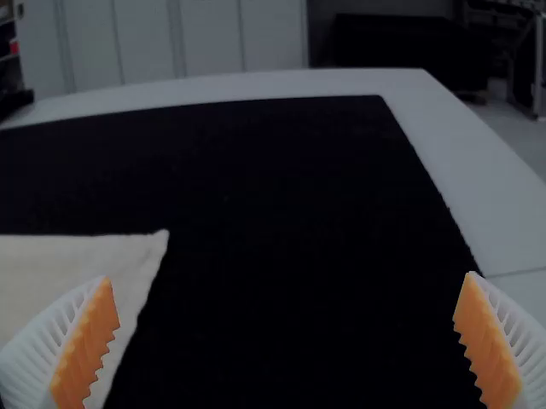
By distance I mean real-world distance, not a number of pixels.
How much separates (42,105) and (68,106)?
4.86 inches

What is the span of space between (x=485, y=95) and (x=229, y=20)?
6.540 ft

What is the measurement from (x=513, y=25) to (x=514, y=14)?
0.113 m

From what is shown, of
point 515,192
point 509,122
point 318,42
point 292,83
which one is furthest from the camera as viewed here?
point 318,42

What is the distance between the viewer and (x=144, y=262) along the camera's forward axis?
0.441 meters

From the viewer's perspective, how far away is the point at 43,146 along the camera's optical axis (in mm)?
740

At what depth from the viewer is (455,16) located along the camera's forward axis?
3.666 meters

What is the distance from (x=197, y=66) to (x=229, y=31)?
0.378 meters

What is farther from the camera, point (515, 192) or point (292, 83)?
point (292, 83)

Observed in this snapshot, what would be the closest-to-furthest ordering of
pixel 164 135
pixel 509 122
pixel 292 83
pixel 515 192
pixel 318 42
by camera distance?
1. pixel 515 192
2. pixel 164 135
3. pixel 292 83
4. pixel 509 122
5. pixel 318 42

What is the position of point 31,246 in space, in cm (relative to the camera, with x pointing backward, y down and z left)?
(-47.2, 3.8, 28.6)

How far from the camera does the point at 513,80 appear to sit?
3099mm

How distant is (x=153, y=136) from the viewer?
2.381ft

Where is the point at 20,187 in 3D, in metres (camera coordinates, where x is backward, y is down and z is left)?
(-0.607, -0.040, 0.388)

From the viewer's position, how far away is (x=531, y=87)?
2886 millimetres

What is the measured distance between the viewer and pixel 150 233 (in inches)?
19.15

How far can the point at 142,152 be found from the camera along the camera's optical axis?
0.676 metres

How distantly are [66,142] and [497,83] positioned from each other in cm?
389.6

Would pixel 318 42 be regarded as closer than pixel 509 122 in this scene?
No

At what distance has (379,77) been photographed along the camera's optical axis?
101.8cm

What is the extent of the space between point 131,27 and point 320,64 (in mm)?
1678

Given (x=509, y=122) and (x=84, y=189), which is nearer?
(x=84, y=189)

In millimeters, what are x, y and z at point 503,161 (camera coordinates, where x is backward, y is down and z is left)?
(-631, -78, -337)
